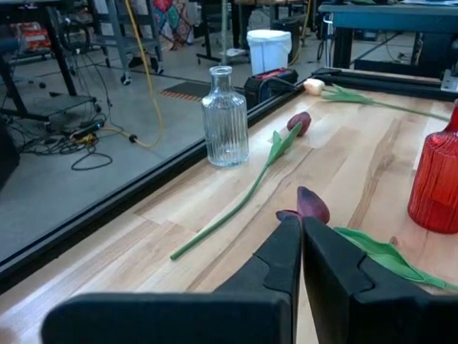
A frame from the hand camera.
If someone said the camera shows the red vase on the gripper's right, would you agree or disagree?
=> Agree.
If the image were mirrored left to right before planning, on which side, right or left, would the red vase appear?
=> Left.
